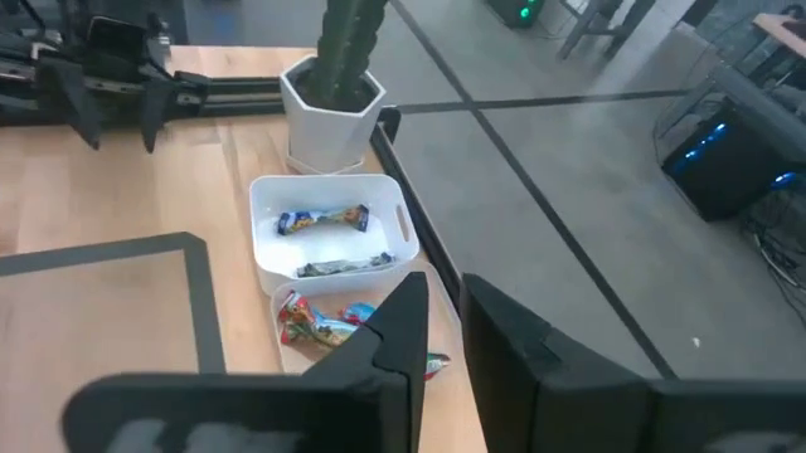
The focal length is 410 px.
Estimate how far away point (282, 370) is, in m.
0.462
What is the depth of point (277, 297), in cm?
43.7
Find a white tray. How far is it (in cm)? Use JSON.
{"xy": [330, 233], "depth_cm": 58.0}
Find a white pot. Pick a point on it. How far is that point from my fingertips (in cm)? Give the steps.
Where the fingertips would meet: pixel (441, 293), depth ≈ 10.9 cm
White pot: pixel (330, 115), depth ≈ 53.0 cm
Forward = object depth - fingertip depth = 53.0 - 10.9 = 42.1 cm
Right of the fingertips ≈ -10.3 cm
Down from the fingertips ≈ -16.1 cm
Straight-line distance = √(forward² + right² + down²) = √(42.1² + (-10.3)² + (-16.1)²) = 46.2 cm
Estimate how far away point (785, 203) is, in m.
2.443
